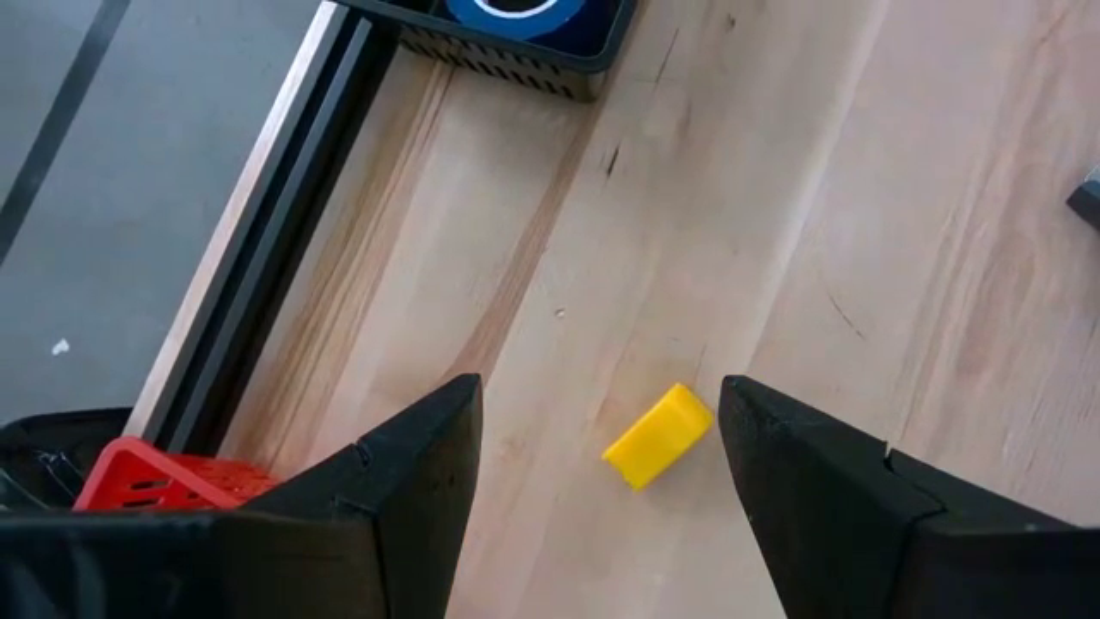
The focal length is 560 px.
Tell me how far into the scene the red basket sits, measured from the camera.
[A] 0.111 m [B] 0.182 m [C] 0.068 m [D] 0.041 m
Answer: B
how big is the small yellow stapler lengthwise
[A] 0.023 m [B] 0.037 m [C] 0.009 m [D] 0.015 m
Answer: B
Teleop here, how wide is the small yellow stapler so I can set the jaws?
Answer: 0.019 m
